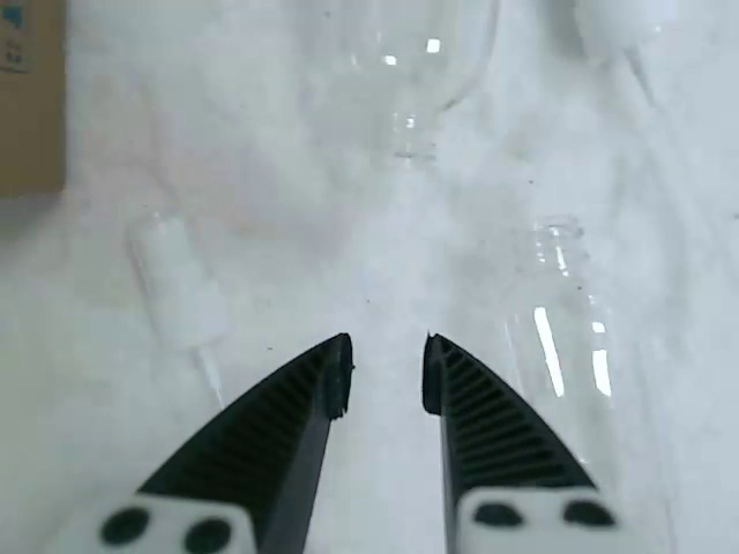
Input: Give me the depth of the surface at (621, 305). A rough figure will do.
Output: Approximately 7 inches.
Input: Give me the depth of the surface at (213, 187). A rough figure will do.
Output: Approximately 7 inches.
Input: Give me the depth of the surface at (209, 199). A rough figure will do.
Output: Approximately 7 inches.
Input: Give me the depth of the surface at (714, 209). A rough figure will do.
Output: Approximately 6 inches.
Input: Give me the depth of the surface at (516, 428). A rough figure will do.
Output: Approximately 4 inches.
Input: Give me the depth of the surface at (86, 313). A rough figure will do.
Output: Approximately 7 inches.
